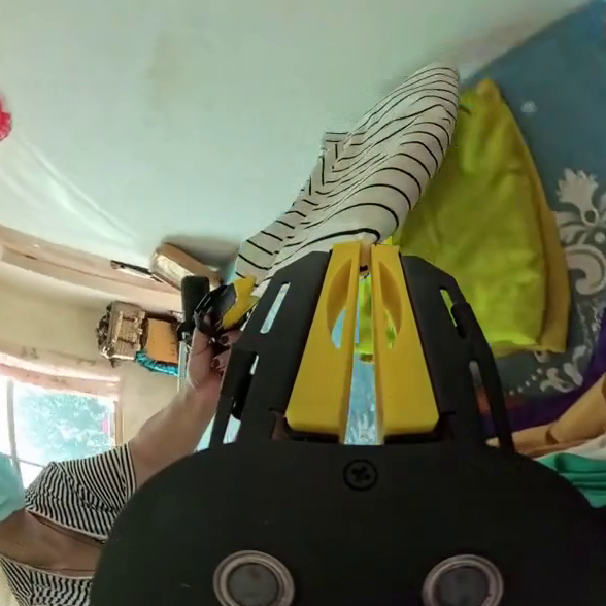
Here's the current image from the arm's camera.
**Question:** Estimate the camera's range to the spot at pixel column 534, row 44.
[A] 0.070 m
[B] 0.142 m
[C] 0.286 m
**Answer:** [C]

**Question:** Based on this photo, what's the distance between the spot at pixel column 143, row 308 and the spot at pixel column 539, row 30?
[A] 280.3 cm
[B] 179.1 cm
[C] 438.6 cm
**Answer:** [C]

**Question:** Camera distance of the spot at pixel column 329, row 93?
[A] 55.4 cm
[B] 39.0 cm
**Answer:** [A]

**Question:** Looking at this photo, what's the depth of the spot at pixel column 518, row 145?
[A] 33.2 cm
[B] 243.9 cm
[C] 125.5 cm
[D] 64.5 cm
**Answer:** [A]

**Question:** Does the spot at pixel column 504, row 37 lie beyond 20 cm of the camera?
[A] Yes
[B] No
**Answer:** [A]

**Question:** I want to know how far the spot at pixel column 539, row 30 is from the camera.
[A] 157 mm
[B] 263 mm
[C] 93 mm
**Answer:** [B]

